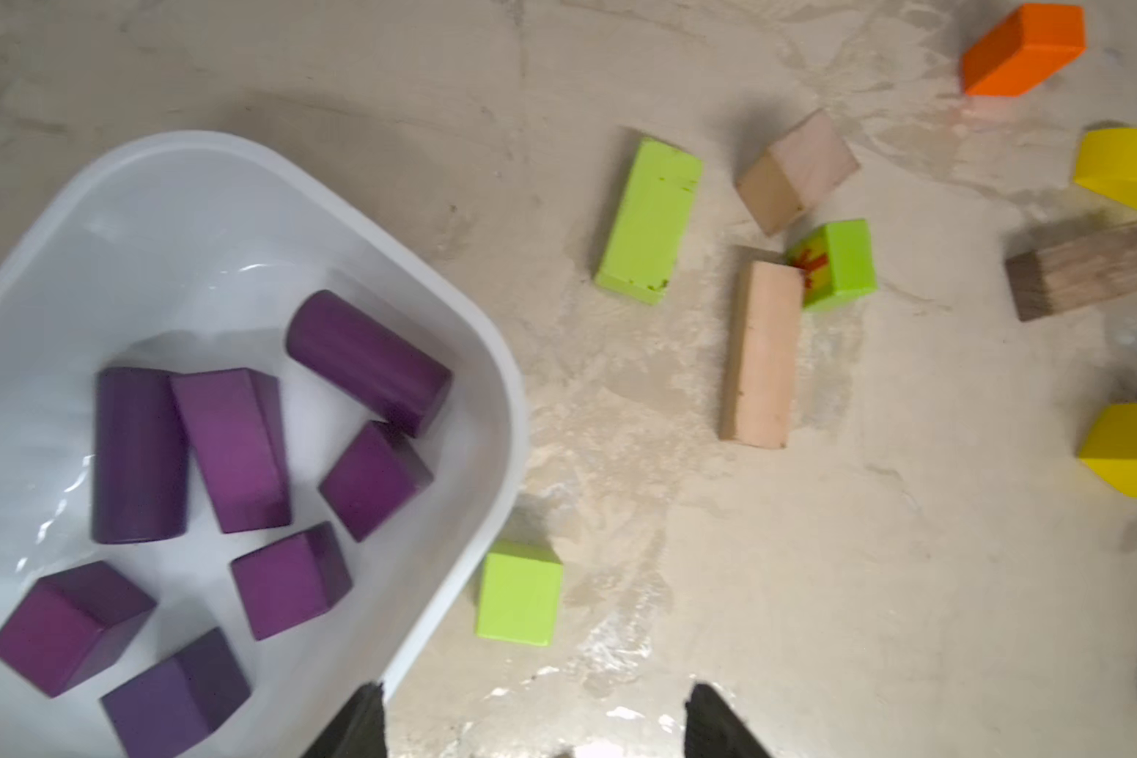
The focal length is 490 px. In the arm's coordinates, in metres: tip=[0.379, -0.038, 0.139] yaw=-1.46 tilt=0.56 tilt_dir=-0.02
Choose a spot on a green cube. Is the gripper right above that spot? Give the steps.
Green cube: pixel (517, 594)
Going straight down, the gripper lands at: (519, 592)
Gap right in the image ≈ -0.001 m
Gap up in the image ≈ -0.001 m
Image right, in the arm's axes = (cos(yaw), sin(yaw)) = (cos(-1.46), sin(-1.46)) = (0.111, -0.994)
Image up, in the arm's axes = (-sin(yaw), cos(yaw)) = (0.994, 0.111)
Move = gap right × image right + gap up × image up = -0.001 × (0.111, -0.994) + (-0.001) × (0.994, 0.111) = (-0.001, 0.001) m
Target = tip + move = (0.379, -0.038) + (-0.001, 0.001) = (0.378, -0.037) m
Distance to move = √((-0.001)² + 0.001²) = 0.001 m
Lined up (within 0.02 m)? 0.001 < 0.02, so yes
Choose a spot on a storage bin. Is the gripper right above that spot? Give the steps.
Storage bin: pixel (160, 152)
Going straight down, the gripper lands at: (519, 592)
Gap right in the image ≈ -0.108 m
Gap up in the image ≈ 0.132 m
Image right, in the arm's axes = (cos(yaw), sin(yaw)) = (cos(-1.46), sin(-1.46)) = (0.111, -0.994)
Image up, in the arm's axes = (-sin(yaw), cos(yaw)) = (0.994, 0.111)
Move = gap right × image right + gap up × image up = -0.108 × (0.111, -0.994) + 0.132 × (0.994, 0.111) = (0.119, 0.122) m
Target = tip + move = (0.379, -0.038) + (0.119, 0.122) = (0.498, 0.084) m
Distance to move = √(0.119² + 0.122²) = 0.170 m
Lined up (within 0.02 m)? 0.170 ≥ 0.02, so no
